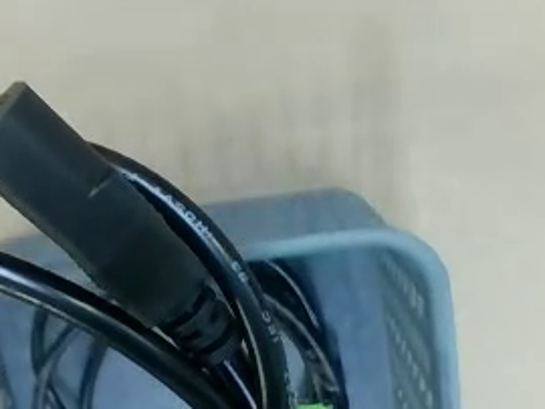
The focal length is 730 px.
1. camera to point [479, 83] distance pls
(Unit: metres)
0.334 m.
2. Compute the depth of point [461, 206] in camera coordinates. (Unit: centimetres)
34.6 cm.
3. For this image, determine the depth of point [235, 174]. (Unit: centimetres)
34.6 cm.
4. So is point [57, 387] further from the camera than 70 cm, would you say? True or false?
False.
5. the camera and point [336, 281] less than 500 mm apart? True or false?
True.
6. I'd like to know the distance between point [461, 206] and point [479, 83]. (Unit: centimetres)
6.0 cm.
